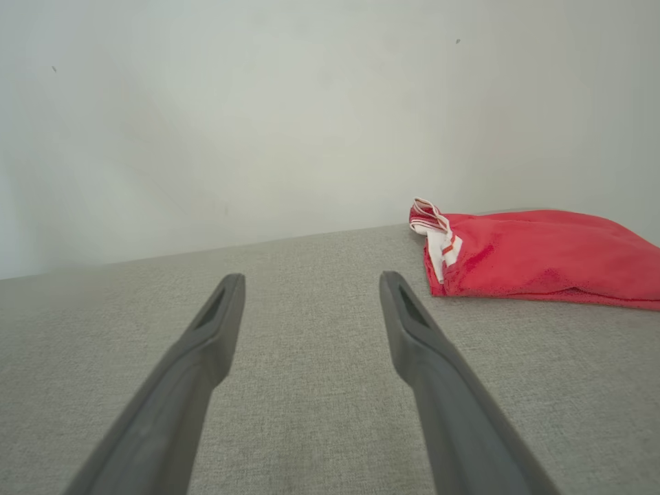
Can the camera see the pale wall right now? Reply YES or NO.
YES
